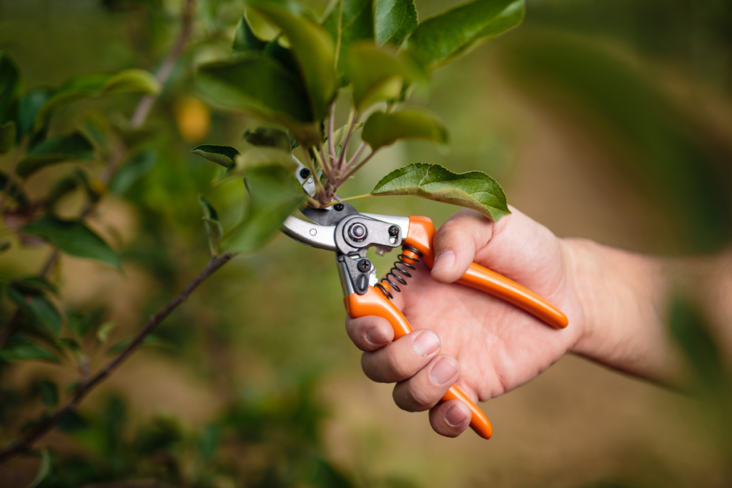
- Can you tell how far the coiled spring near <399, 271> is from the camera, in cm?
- About 32.6 cm
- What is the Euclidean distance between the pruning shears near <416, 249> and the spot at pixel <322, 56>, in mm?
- About 156 mm
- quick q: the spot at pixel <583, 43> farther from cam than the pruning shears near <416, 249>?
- No
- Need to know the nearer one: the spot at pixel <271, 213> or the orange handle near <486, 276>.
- The spot at pixel <271, 213>
